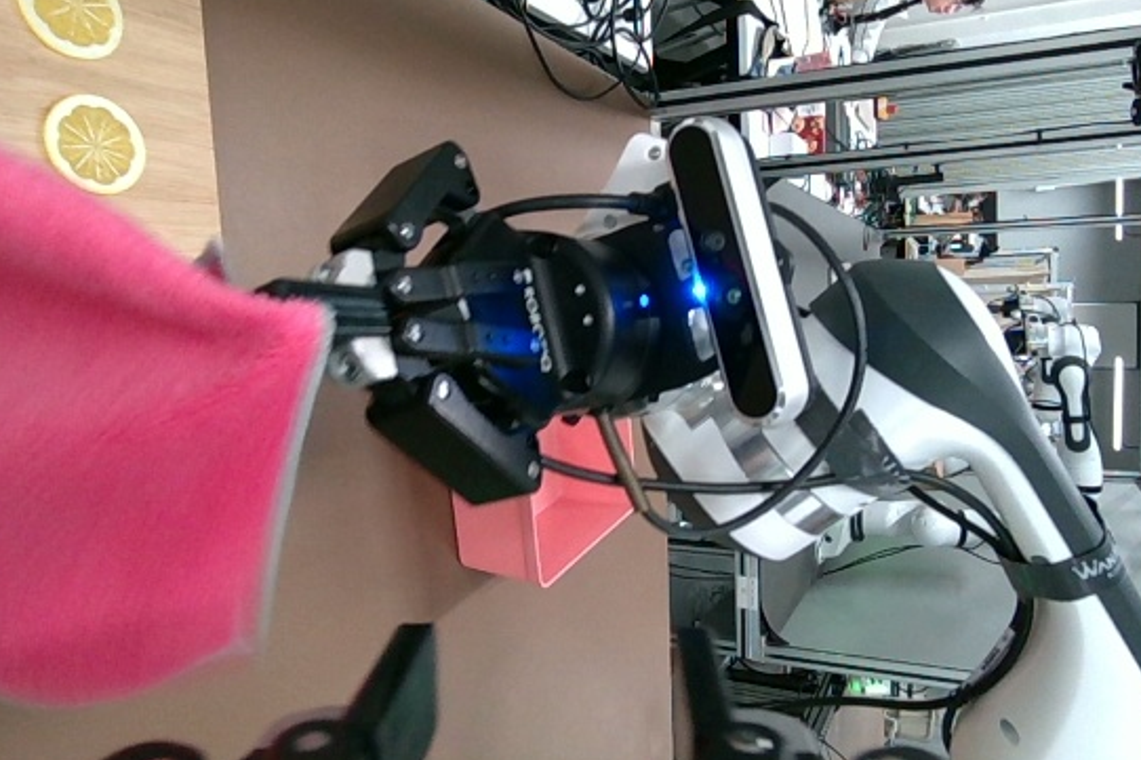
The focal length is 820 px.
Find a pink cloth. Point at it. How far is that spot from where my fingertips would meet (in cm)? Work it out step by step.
Where the fingertips would meet: pixel (555, 669), depth ≈ 16.4 cm
Pink cloth: pixel (121, 398), depth ≈ 18.3 cm
Ahead = object depth − fingertip depth = 18.3 − 16.4 = 1.9 cm
Right of the fingertips ≈ -10.0 cm
Down from the fingertips ≈ -5.4 cm
Distance = √(ahead² + right² + down²) = √(1.9² + (-10.0)² + (-5.4)²) = 11.5 cm
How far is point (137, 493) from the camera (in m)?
0.18
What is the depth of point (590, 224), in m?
0.30
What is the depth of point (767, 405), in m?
0.26
